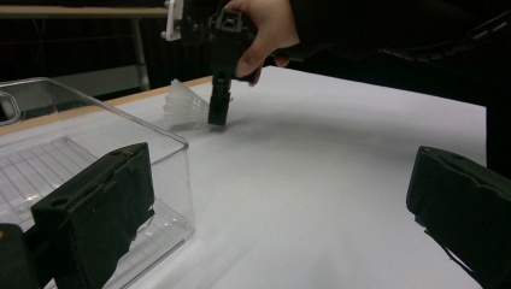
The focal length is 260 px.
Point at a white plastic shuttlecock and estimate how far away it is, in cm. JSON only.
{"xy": [184, 106], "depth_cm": 34.1}
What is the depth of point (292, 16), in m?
0.287
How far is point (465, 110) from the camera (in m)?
0.481
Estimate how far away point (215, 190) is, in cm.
24.7
